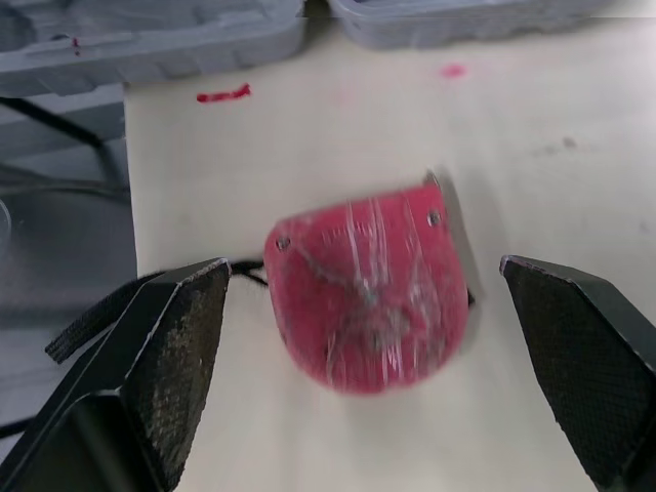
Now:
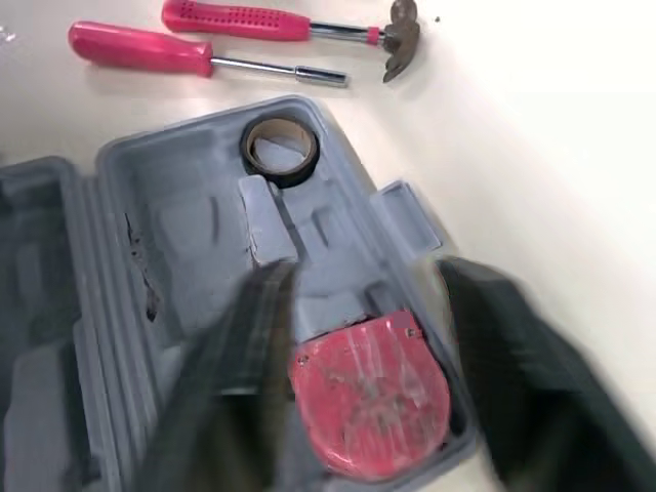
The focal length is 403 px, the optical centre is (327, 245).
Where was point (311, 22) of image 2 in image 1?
out of view
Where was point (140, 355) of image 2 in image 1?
out of view
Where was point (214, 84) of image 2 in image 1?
out of view
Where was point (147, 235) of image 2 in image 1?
out of view
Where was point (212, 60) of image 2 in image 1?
out of view
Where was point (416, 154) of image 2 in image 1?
out of view
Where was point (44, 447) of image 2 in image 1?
out of view
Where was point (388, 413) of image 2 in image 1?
moved
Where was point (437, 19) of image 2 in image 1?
out of view
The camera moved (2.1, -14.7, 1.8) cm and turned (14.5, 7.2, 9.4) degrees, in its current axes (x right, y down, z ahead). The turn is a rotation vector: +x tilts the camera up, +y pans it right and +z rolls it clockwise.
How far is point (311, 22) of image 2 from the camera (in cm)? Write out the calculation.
Same point in image 1: out of view, so can't triangulate
Estimated depth ≈ 28.1 cm
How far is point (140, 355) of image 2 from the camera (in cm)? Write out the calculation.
Same point in image 1: out of view, so can't triangulate
Estimated depth ≈ 16.2 cm
